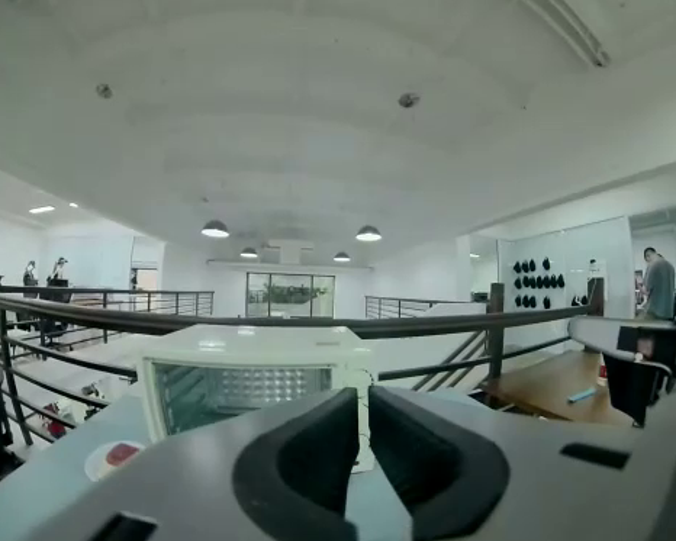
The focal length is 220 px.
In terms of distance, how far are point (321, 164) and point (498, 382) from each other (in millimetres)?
3690

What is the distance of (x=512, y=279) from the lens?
357.3 centimetres

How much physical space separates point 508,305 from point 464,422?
16.085ft

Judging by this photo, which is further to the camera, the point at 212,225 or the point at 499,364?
the point at 212,225

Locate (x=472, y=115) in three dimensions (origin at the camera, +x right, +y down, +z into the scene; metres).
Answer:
(1.655, -2.006, 2.156)

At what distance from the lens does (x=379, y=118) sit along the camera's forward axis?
2.502 meters

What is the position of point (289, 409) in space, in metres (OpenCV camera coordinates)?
(-0.020, 0.055, 0.077)

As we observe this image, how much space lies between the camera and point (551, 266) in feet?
9.400

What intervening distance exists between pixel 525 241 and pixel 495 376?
397.7 centimetres

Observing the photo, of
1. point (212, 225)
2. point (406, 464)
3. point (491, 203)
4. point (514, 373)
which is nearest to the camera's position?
point (406, 464)

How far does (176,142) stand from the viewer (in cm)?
272.8

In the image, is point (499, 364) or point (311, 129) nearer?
point (499, 364)

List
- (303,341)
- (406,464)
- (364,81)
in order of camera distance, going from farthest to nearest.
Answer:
(364,81)
(303,341)
(406,464)

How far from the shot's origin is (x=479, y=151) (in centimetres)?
258.2

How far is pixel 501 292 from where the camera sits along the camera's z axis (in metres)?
2.442

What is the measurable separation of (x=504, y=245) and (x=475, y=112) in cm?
273.8

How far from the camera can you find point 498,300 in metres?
2.447

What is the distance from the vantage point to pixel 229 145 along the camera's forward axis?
297.9 centimetres

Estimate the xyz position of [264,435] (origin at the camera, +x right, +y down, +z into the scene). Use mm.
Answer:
(-25, 53, 59)

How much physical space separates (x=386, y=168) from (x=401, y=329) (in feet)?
10.901

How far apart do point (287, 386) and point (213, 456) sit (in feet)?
1.881

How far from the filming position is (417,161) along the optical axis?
10.403 feet

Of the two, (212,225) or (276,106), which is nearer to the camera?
(276,106)
